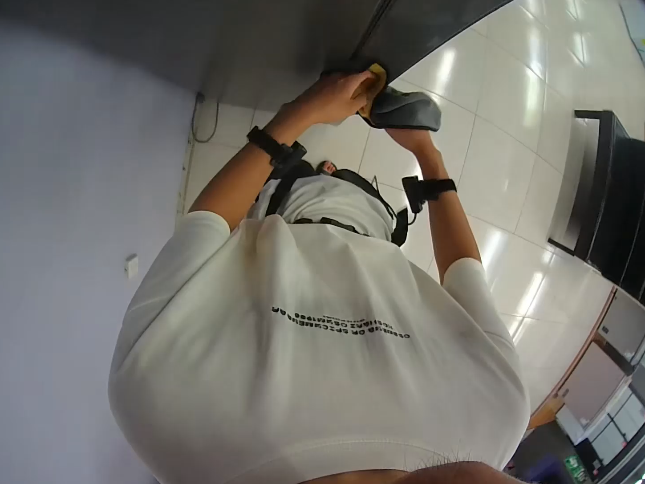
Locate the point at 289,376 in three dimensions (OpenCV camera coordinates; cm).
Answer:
(-2.3, 9.9, 18.3)

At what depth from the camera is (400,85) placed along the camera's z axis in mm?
1465

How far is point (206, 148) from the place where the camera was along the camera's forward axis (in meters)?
1.359

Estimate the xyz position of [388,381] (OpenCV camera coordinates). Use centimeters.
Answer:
(5.5, 11.1, 19.6)

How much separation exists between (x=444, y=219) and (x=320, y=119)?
258mm

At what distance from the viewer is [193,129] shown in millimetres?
1277

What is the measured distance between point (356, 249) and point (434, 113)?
33.7cm

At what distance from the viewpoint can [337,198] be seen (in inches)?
18.21

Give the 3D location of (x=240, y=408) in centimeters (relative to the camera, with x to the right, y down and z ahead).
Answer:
(-5.3, 11.0, 15.1)

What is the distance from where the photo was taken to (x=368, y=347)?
9.01 inches

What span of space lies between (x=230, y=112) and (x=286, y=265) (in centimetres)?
129.8

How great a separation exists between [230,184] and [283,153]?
88 millimetres

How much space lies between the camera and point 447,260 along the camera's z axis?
1.398 feet

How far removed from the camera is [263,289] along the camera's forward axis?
0.945 feet

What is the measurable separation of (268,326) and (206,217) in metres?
0.189

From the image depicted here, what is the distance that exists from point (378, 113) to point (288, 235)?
26.2cm

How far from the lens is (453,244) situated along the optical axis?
1.372 ft

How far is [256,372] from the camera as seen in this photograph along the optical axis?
17.9 cm
